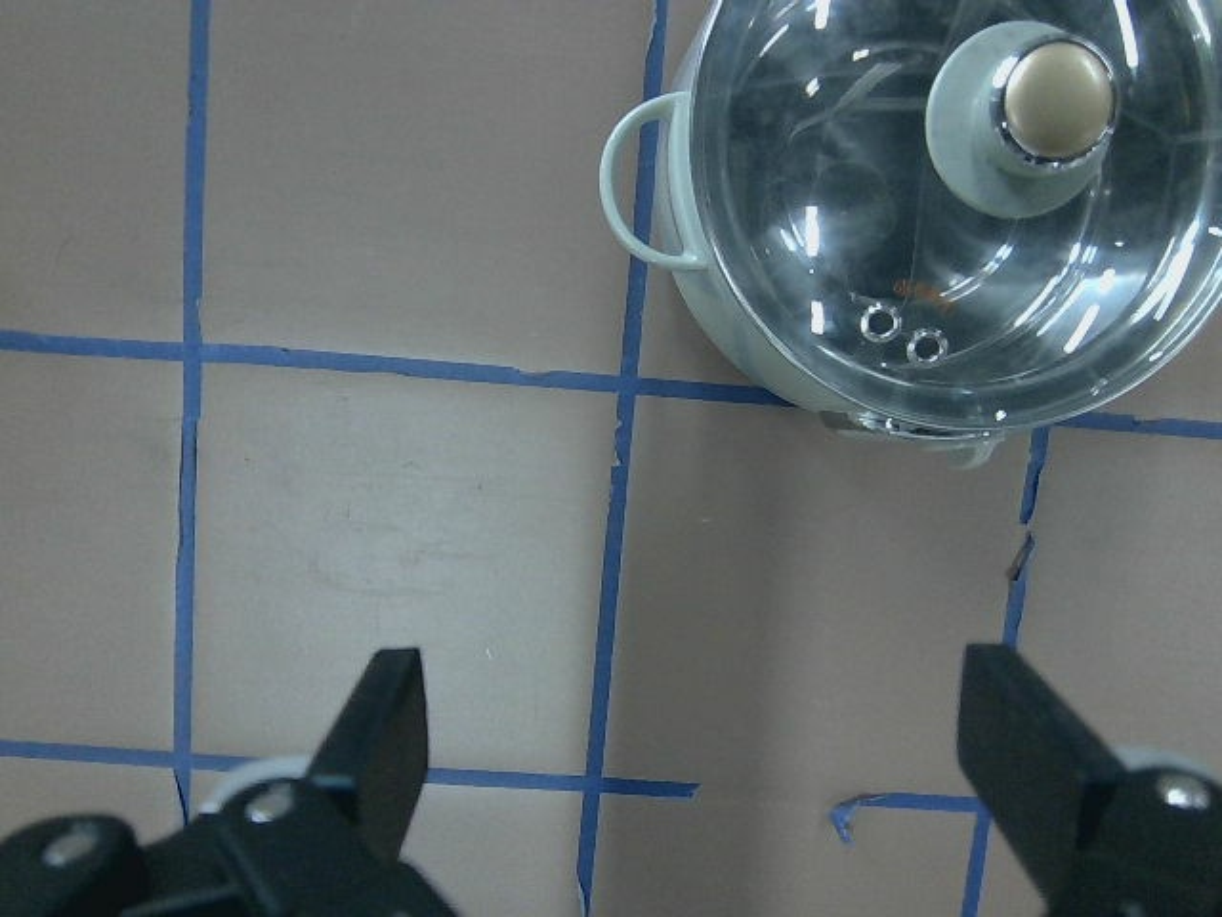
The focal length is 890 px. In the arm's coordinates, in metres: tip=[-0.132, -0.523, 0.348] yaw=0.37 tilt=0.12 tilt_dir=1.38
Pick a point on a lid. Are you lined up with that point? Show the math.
Lid: pixel (1020, 243)
Spot straight below the gripper: (621, 463)
Error right in the image ≈ 0.198 m
Error up in the image ≈ 0.111 m
Image right, in the arm's axes = (cos(yaw), sin(yaw)) = (cos(0.37), sin(0.37)) = (0.932, 0.362)
Image up, in the arm's axes = (-sin(yaw), cos(yaw)) = (-0.362, 0.932)
Move = error right × image right + error up × image up = 0.198 × (0.932, 0.362) + 0.111 × (-0.362, 0.932) = (0.144, 0.175) m
Goal = tip + move = (-0.132, -0.523) + (0.144, 0.175) = (0.012, -0.348) m
Distance to move = √(0.144² + 0.175²) = 0.227 m
Lined up (within 0.02 m)? 0.227 ≥ 0.02, so no
